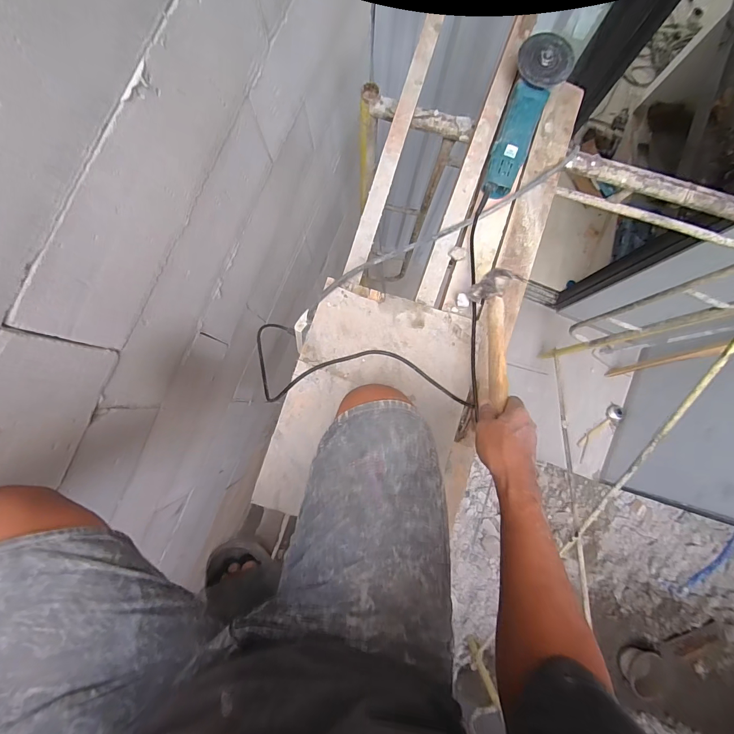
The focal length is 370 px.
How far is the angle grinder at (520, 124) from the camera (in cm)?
67.8
